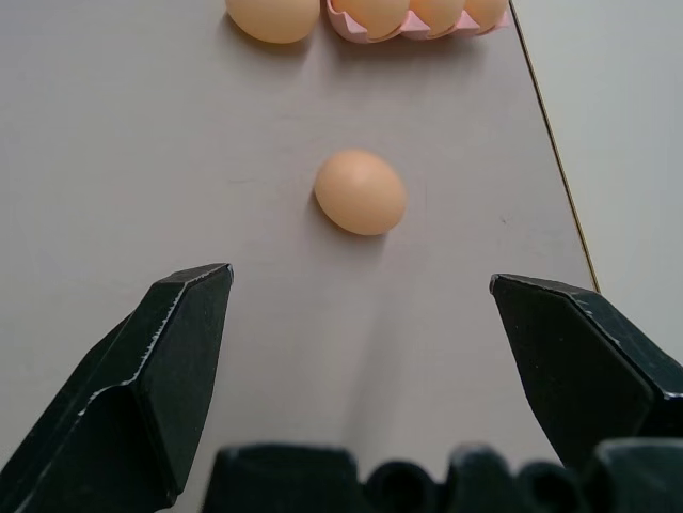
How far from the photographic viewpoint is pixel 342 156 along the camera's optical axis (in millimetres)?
199

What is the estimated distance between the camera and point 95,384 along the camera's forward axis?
56 millimetres

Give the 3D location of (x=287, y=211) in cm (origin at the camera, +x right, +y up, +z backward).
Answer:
(-2.3, 2.1, -20.0)

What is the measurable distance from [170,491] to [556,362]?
69 mm

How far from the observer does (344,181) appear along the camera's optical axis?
19.2 cm

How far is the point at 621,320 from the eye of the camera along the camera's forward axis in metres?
0.067

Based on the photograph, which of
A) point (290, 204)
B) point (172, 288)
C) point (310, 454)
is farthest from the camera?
point (290, 204)

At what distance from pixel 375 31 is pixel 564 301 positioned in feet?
0.656

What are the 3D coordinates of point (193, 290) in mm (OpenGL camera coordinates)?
(-25, -6, -75)

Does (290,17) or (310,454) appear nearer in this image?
(310,454)

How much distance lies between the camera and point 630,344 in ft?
0.205

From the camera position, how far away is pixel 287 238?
7.69 inches

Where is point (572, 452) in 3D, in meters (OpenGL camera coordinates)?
(0.041, -0.034, -0.072)

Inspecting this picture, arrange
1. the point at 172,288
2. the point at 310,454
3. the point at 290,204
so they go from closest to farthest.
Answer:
the point at 310,454 → the point at 172,288 → the point at 290,204

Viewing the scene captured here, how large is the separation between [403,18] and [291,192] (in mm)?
115

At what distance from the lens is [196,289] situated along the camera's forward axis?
0.076 meters

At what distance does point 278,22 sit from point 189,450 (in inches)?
7.74

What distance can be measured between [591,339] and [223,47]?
210 millimetres

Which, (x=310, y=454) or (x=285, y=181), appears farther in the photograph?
(x=285, y=181)

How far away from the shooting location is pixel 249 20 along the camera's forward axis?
202 millimetres

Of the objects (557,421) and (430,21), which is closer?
(557,421)

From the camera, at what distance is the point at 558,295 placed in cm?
7.4
